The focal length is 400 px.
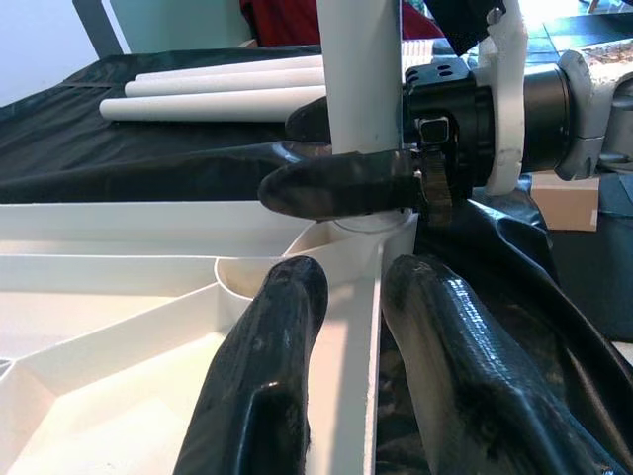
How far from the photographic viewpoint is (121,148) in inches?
19.20

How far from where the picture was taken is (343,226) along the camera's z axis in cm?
20.4

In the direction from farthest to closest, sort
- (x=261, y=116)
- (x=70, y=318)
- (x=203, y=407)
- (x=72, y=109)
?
1. (x=72, y=109)
2. (x=261, y=116)
3. (x=70, y=318)
4. (x=203, y=407)

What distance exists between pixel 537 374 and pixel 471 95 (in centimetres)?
13.9

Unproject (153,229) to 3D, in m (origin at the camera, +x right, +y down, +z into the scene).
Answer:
(-0.110, -0.006, 0.264)

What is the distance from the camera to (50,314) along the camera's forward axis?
0.228 m

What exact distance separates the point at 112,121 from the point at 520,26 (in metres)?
0.580

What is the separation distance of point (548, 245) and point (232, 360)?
0.227 metres

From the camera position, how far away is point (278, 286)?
0.082m

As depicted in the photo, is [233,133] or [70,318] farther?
[233,133]

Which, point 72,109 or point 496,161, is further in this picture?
point 72,109

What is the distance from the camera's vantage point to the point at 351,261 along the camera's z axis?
8.11 inches

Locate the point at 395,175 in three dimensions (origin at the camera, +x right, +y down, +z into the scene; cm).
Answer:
(3.1, -2.6, 16.8)

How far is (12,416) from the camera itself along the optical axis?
0.170m

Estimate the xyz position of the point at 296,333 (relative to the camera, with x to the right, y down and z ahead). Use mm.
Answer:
(-4, 16, 69)

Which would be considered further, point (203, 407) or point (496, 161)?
point (496, 161)

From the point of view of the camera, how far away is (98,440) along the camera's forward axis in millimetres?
170

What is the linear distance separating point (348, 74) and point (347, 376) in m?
0.130

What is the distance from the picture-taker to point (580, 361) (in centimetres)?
18.6

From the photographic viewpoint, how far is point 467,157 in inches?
6.89

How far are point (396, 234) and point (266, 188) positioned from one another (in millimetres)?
69

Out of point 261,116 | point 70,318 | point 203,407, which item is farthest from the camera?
point 261,116

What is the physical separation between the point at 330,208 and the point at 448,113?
0.065 metres
